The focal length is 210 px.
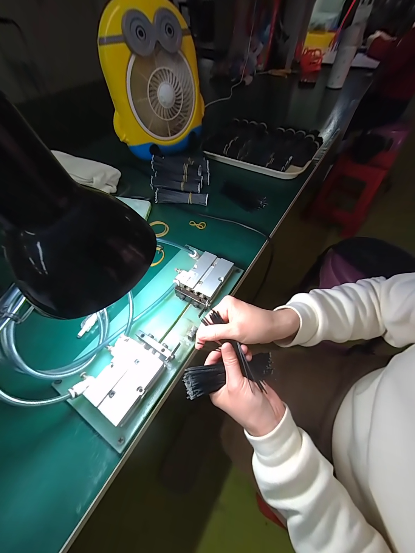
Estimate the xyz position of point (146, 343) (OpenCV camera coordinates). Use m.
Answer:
(-0.077, 0.085, 0.265)

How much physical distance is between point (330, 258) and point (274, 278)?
103.6 centimetres

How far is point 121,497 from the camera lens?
65.3 cm

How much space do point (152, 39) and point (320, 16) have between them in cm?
177.7

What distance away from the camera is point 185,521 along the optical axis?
2.209 ft

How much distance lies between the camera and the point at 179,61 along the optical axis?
19.31 inches

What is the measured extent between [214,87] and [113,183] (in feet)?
3.163

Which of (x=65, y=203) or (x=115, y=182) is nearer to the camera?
(x=65, y=203)

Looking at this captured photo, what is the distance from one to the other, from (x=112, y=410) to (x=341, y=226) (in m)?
1.895

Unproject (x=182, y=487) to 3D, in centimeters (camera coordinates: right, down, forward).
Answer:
(-8.7, 72.9, 72.7)

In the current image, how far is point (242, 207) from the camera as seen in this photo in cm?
47.2

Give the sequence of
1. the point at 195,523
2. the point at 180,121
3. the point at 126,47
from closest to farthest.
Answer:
the point at 126,47
the point at 180,121
the point at 195,523

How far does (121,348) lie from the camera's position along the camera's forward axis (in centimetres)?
26.1

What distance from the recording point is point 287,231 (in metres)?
1.696

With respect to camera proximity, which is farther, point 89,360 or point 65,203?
point 89,360

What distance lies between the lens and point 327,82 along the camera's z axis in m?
0.996

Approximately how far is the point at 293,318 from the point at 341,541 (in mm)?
211

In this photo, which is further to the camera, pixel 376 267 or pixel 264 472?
pixel 376 267

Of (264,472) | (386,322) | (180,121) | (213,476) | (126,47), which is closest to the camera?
(264,472)

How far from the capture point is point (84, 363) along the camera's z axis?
10.00 inches

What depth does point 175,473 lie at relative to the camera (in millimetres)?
749

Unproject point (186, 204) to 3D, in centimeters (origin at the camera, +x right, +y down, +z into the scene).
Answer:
(-4.7, -16.5, 47.8)

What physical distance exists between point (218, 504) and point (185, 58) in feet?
4.409
